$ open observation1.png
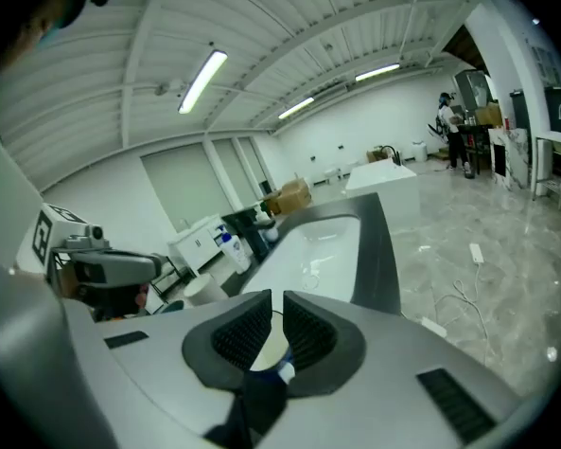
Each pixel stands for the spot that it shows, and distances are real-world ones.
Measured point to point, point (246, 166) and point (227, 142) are 95 cm apart.
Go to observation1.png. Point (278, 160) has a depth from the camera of 526 cm.
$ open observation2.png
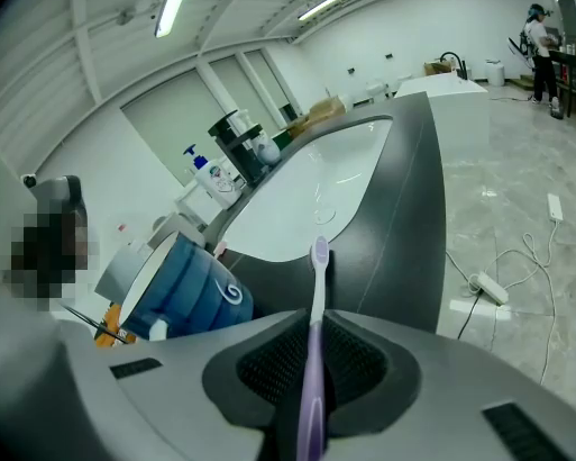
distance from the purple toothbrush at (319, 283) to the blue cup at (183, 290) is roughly 9 cm
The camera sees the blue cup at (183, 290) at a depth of 9 cm.
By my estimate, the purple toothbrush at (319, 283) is 13 cm from the camera.
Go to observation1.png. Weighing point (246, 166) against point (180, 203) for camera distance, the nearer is point (180, 203).
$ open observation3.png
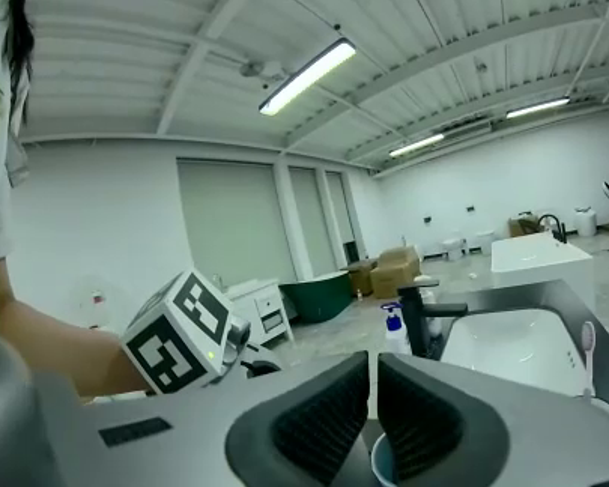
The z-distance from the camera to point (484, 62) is 188 cm.
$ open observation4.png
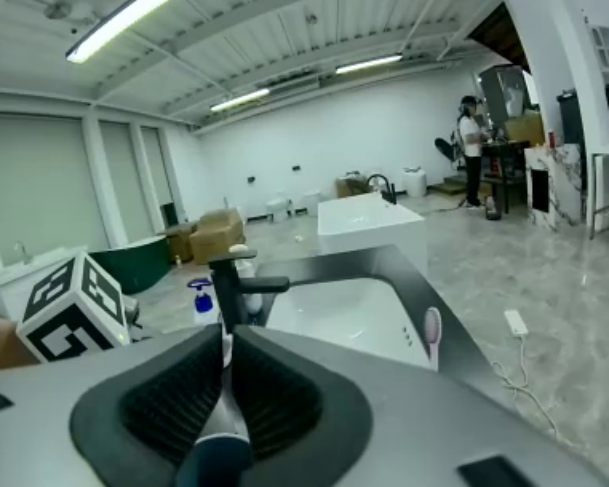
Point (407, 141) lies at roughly 484 cm from the camera.
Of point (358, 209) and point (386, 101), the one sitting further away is point (386, 101).
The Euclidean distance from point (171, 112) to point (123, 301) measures 500 cm.
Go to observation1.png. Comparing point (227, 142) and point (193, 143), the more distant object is point (227, 142).
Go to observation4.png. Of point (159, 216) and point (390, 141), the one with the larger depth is point (390, 141).
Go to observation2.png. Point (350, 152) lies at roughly 45 cm from the camera.
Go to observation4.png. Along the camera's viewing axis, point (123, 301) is 19 cm out.
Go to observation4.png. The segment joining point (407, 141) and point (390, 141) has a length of 33 cm.
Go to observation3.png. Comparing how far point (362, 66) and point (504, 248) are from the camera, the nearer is point (504, 248).
